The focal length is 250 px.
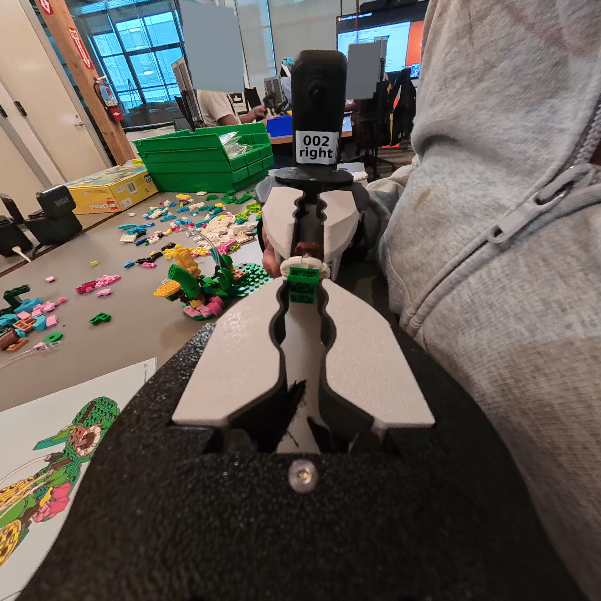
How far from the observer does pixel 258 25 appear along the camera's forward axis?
4765mm

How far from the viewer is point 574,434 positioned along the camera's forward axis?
7.9 centimetres

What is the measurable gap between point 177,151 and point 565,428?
2.530 ft

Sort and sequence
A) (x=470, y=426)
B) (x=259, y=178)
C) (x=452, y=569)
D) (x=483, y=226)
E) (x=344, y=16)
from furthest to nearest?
(x=344, y=16)
(x=259, y=178)
(x=483, y=226)
(x=470, y=426)
(x=452, y=569)

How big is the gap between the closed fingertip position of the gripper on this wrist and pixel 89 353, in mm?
237

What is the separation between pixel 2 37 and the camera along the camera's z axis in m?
2.97

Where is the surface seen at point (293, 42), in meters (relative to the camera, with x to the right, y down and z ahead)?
(-0.142, -4.973, 4.859)

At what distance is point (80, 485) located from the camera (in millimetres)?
51

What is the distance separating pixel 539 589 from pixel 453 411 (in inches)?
1.25

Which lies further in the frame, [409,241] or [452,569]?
[409,241]

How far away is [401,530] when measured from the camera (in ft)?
0.14

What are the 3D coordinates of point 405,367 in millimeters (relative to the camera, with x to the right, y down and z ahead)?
(32, 21, 78)

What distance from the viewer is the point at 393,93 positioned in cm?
263.3

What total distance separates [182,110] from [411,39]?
4.70m

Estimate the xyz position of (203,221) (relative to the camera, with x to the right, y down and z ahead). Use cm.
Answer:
(-18.4, -15.1, 48.0)

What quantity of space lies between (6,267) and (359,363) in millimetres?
624

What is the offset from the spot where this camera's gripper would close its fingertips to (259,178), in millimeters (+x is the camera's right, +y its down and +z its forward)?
(-116, -335, 567)

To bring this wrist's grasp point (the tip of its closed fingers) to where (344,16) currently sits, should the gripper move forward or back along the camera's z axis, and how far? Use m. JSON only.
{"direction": "forward", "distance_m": 4.083}

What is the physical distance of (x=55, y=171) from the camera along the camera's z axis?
3.50 metres

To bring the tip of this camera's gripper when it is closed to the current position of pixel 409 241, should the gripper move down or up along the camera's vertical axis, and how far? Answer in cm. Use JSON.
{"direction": "up", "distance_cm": 3.1}

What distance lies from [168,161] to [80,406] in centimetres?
64.5

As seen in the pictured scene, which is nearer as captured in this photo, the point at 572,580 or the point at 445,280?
the point at 572,580

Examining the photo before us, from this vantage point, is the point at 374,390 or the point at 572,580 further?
the point at 374,390

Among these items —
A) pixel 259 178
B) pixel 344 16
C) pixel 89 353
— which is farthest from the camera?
pixel 344 16

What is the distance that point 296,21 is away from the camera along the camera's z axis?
4.69m

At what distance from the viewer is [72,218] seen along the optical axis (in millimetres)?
506
